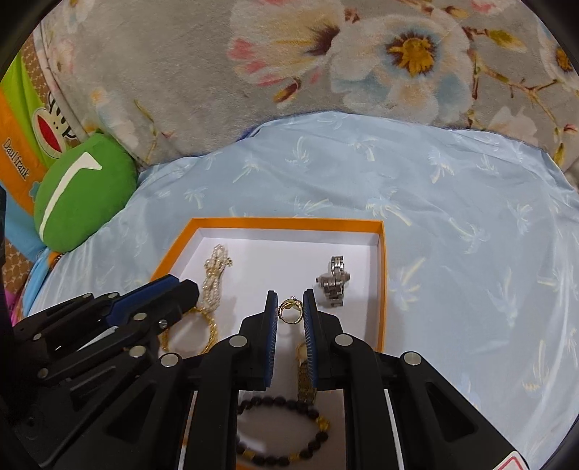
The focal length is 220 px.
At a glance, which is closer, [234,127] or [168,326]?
[168,326]

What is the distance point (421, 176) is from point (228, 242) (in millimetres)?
231

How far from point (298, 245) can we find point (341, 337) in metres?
0.147

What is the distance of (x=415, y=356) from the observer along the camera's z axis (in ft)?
0.211

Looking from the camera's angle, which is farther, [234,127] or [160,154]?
[160,154]

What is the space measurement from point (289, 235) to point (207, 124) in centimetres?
29.5

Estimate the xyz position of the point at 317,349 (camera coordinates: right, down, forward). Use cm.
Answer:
(0.9, 3.8, 7.5)

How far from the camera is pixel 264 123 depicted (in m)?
0.343

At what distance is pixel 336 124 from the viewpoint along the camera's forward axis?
286 mm

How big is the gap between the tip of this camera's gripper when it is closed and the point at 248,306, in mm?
70

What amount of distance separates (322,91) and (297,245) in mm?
238

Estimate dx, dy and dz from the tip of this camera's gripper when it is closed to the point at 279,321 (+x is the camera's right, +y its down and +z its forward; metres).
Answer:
(-0.011, 0.026, 0.042)

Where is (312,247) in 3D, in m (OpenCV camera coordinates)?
(0.020, 0.004, 0.214)

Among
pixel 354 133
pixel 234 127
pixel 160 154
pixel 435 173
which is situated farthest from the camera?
pixel 160 154

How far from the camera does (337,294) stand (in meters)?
0.156

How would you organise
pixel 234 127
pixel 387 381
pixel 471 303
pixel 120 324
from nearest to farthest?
pixel 387 381 < pixel 120 324 < pixel 471 303 < pixel 234 127

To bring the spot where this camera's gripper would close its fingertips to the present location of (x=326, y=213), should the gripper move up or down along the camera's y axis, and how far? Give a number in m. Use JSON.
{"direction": "up", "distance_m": 0.068}

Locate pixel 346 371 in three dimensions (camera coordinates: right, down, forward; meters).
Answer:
(0.019, 0.044, 0.066)

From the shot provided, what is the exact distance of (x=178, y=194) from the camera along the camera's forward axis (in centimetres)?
32.1

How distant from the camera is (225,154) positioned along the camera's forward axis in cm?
35.2

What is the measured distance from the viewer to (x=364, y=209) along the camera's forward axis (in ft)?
0.748

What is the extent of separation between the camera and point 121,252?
0.927 ft

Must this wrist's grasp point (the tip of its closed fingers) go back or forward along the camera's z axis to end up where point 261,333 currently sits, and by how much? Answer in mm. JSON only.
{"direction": "back", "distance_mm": 44}

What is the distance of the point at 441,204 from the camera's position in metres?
0.200

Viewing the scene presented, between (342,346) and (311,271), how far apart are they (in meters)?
0.125

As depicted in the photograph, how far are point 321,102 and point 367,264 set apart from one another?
25.9cm

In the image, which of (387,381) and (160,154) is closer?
(387,381)
